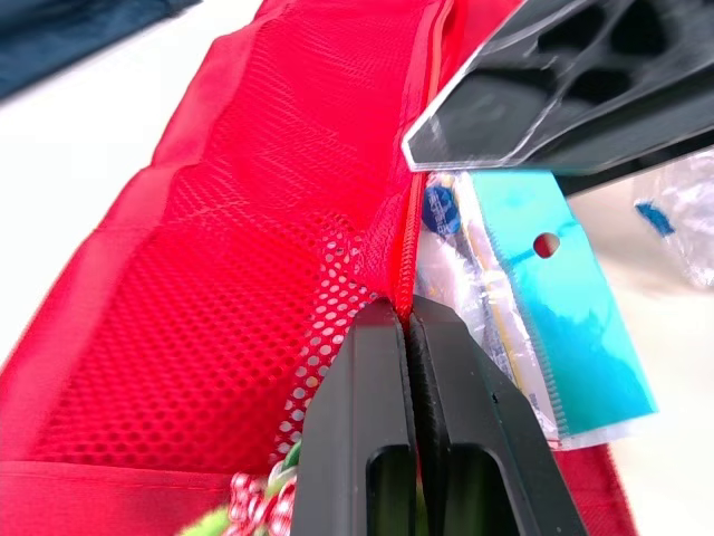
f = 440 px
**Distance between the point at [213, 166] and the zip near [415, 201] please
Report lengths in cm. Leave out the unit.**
10.2

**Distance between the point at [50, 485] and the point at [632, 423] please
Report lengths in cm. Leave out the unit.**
13.8

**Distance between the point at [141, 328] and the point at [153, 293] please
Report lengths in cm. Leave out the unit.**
1.2

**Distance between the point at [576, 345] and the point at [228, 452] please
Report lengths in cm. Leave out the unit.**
8.5

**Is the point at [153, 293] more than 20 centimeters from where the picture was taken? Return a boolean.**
False

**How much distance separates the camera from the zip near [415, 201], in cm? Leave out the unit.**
11.5

